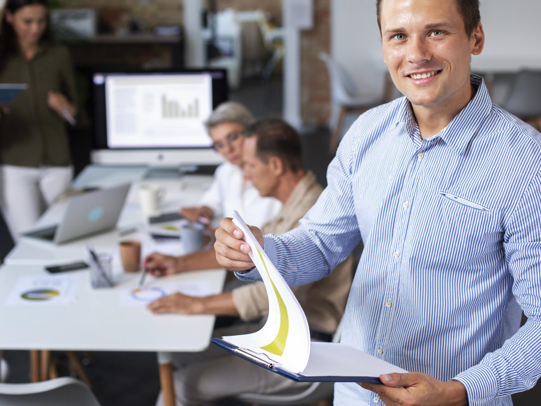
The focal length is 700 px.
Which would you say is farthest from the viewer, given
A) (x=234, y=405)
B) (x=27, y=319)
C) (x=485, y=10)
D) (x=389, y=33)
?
(x=485, y=10)

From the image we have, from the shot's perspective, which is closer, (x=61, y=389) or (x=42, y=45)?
(x=61, y=389)

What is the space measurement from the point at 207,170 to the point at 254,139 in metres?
2.22

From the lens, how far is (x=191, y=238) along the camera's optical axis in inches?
99.0

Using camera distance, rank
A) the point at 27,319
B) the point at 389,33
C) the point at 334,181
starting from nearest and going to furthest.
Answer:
the point at 389,33 < the point at 334,181 < the point at 27,319

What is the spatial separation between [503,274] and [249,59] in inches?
419

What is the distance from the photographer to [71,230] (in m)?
2.62

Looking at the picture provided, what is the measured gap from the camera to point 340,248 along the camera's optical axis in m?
1.42

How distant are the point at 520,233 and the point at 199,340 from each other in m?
1.04

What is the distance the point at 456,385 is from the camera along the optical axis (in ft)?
3.64

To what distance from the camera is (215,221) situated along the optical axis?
116 inches

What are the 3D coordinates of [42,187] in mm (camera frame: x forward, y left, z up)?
(3308, 1074, 73)

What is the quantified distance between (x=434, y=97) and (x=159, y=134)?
2.44 metres

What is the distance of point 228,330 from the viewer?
2367 millimetres

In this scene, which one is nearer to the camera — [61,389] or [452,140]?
[452,140]

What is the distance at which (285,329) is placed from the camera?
115 centimetres

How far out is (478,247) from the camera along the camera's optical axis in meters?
1.18

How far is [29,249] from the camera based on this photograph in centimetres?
260

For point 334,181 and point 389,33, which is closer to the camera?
point 389,33

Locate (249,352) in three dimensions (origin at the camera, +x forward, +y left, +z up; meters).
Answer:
(1.16, 0.03, -0.25)

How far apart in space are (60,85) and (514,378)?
2841mm

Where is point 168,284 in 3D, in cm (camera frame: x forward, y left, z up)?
(228, 33, -27)

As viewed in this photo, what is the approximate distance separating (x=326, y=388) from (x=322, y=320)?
0.71 ft
